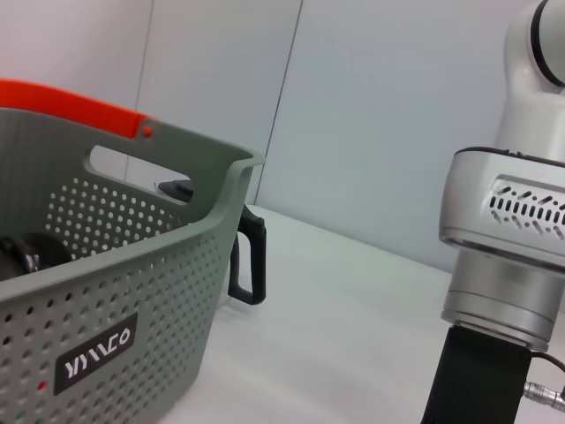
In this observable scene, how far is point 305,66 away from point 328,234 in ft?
0.963

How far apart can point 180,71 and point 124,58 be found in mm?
108

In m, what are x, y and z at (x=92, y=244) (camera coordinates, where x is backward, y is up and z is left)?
(-0.487, -0.026, 0.166)

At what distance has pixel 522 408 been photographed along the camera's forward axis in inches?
20.75

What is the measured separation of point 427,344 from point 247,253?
265mm

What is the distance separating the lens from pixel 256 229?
53.2 cm

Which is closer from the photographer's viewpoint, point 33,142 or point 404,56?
point 33,142

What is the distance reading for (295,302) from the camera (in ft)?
2.072

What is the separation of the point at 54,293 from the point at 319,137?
75.4cm

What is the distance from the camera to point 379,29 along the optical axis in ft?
2.866

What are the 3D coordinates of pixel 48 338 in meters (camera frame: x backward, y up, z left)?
(-0.235, -0.053, 0.099)

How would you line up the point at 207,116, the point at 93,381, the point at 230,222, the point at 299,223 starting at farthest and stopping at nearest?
the point at 299,223 > the point at 207,116 > the point at 230,222 > the point at 93,381

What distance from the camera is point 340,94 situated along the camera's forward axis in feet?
3.002

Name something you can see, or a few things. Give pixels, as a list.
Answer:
- black handle [248,266]

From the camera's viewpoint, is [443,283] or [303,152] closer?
[443,283]

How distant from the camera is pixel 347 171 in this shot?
93.3 centimetres

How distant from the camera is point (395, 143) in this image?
2.933 ft

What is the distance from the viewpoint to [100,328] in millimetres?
266
